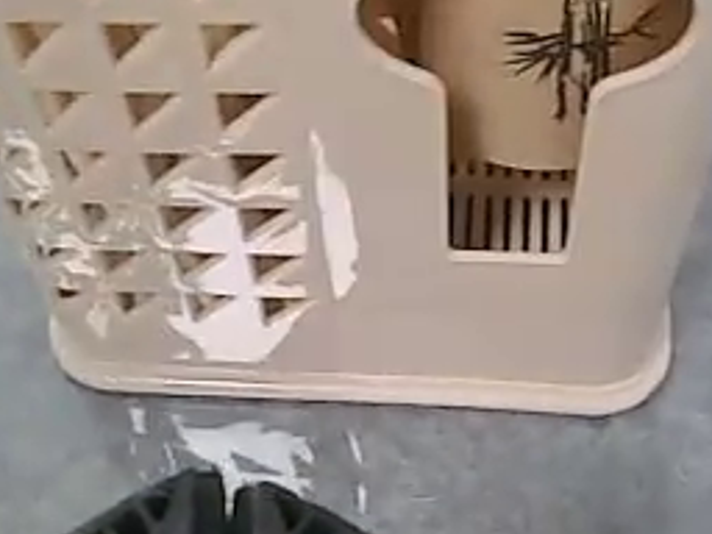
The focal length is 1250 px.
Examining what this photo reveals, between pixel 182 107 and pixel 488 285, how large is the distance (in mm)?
72

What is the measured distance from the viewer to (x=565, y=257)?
0.756 ft

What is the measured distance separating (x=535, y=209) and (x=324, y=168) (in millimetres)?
41

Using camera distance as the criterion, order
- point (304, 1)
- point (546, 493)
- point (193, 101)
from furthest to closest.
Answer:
1. point (546, 493)
2. point (193, 101)
3. point (304, 1)

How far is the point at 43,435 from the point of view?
28.2cm

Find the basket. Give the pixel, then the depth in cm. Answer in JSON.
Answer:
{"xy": [663, 143], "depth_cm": 20.1}

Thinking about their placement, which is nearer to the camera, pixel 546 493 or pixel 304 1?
pixel 304 1

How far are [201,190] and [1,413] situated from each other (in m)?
0.096

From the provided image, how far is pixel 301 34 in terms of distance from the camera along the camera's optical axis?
0.185 m

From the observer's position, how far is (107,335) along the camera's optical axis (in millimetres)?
272

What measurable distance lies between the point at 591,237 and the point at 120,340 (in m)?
0.107

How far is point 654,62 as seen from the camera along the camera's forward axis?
0.187 meters

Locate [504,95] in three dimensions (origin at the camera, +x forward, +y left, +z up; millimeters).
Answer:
(201, -24, 27)

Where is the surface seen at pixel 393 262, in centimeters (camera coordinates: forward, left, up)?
(23.7, -0.7, 0.1)

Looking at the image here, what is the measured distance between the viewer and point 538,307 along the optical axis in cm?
24.5

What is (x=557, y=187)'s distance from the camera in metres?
0.221

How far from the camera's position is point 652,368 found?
27.4cm

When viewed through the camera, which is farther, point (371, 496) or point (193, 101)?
point (371, 496)
